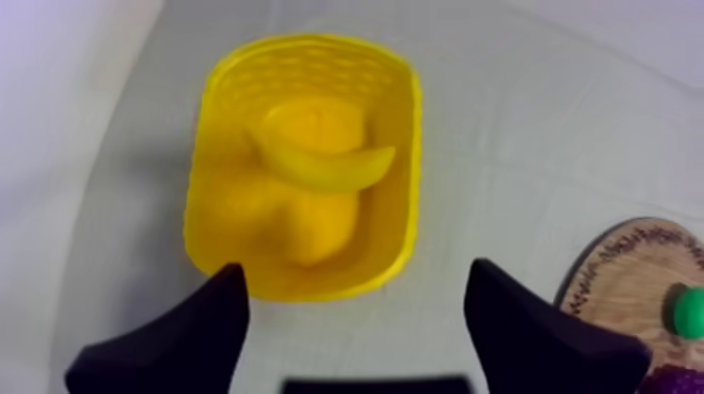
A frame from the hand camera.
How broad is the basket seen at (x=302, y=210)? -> Roughly 19.1 cm
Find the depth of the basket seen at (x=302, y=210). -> Roughly 43.5 cm
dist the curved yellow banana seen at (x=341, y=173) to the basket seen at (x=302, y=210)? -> Roughly 5.7 cm
